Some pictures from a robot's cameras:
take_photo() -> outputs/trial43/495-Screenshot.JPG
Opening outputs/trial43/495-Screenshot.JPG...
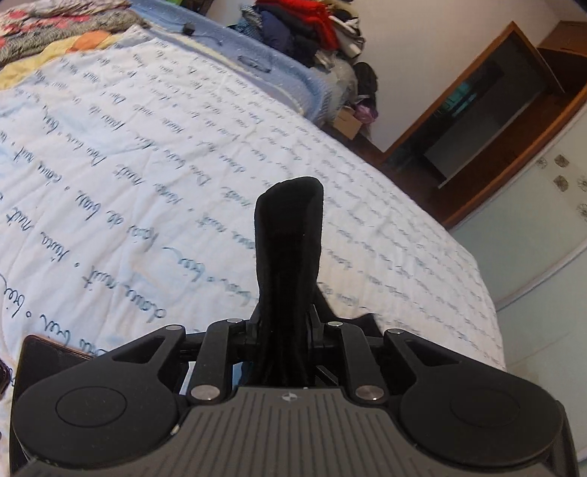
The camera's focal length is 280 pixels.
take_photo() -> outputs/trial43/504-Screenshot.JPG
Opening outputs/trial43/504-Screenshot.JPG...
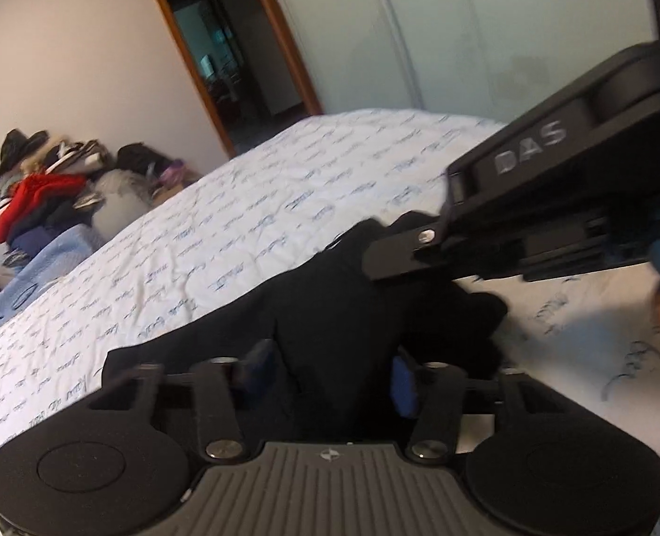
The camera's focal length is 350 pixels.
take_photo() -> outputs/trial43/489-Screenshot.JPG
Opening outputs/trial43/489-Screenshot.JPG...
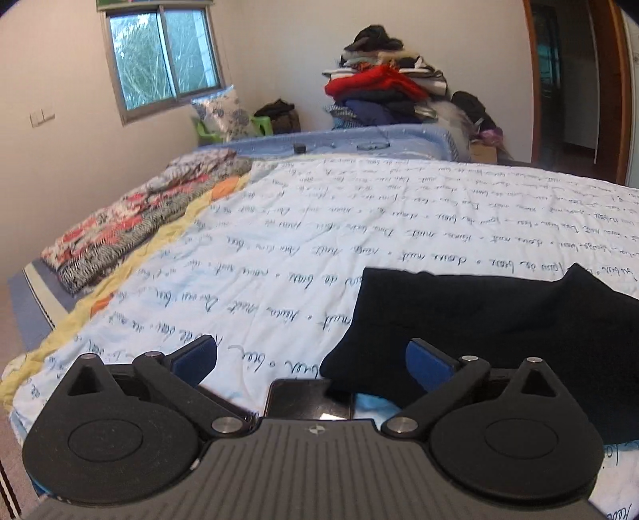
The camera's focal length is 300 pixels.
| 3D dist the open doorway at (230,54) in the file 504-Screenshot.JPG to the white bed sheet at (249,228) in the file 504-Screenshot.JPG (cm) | 399.6 |
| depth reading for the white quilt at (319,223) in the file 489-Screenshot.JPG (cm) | 51.2 |
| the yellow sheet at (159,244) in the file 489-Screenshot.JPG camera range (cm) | 61.2 |
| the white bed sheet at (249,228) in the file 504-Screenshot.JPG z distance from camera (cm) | 41.5 |
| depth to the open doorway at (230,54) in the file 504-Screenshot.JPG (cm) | 340.5 |
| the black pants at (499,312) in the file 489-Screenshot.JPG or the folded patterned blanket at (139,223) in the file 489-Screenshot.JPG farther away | folded patterned blanket |
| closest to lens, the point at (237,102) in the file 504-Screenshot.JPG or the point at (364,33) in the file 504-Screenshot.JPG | point at (364,33) in the file 504-Screenshot.JPG |
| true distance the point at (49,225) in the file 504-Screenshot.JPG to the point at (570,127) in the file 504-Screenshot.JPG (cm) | 207.4 |
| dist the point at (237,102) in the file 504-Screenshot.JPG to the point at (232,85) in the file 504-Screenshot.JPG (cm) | 23.0 |
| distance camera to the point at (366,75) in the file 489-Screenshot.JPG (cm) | 164.3 |
